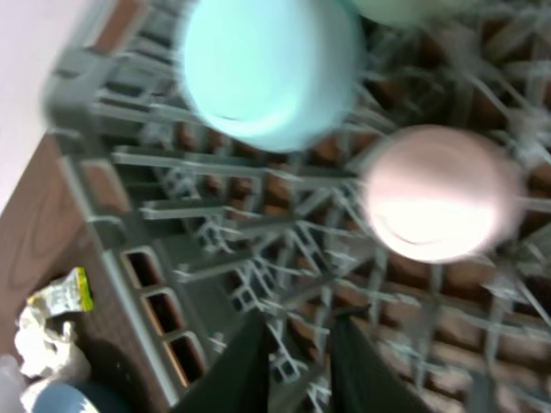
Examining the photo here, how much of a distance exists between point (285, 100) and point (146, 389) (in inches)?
14.67

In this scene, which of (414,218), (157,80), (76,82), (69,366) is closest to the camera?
(414,218)

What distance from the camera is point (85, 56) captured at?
0.32 metres

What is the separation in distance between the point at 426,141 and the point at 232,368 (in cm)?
12.9

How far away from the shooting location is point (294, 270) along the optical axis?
0.30 meters

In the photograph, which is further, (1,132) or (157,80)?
(1,132)

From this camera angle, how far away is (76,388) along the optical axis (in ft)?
1.35

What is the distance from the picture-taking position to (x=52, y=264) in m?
0.53

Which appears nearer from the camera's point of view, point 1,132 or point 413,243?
point 413,243

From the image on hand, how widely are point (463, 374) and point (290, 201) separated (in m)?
0.17

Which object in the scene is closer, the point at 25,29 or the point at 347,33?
the point at 347,33

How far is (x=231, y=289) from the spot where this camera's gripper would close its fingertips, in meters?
0.25

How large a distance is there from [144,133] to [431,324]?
0.32 metres

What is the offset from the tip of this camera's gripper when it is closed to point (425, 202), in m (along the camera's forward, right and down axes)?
(0.059, 0.059, -0.036)

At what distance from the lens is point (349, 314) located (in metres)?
0.27

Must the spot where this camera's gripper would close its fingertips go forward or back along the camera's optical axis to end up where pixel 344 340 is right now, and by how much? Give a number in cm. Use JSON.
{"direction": "back", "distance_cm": 1.9}

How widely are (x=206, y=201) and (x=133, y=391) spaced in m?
0.26

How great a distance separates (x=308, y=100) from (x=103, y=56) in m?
0.22

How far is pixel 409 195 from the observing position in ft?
0.52

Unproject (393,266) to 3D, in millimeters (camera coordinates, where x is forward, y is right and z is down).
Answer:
(258, 83, 42)

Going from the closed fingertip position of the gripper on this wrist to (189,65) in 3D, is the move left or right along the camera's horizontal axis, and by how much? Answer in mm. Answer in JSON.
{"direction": "left", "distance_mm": 58}

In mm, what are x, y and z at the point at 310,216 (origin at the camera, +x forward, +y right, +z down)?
(289, 28, 8)

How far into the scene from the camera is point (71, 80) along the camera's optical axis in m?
0.33

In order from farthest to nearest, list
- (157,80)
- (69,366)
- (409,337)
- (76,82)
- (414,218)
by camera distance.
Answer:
(69,366), (157,80), (76,82), (409,337), (414,218)

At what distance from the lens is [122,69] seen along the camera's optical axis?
35.2 cm

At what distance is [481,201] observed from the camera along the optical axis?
5.72 inches

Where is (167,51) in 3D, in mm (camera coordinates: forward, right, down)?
(357, -103, -148)
